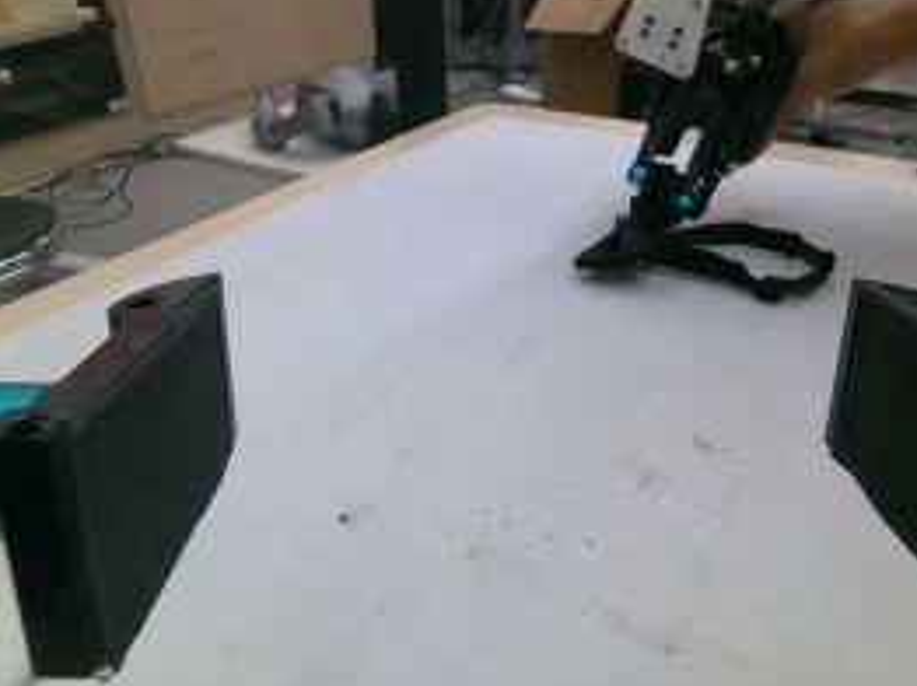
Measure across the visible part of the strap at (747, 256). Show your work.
Actual span ≈ 9.3 cm
Edge pixels: (672, 231), (825, 282)
Apparent span = √((825 − 672)² + (282 − 231)²) = 161 px
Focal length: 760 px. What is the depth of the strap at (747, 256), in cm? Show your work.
Depth = focal length × actual span ÷ apparent span = 760 × 9.3 ÷ 161 = 43.9 cm
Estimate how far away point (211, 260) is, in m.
0.482
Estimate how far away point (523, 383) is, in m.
0.354
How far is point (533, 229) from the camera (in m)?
0.507
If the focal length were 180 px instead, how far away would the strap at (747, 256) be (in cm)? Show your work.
Depth = focal length × actual span ÷ apparent span = 180 × 9.3 ÷ 161 = 10.4 cm
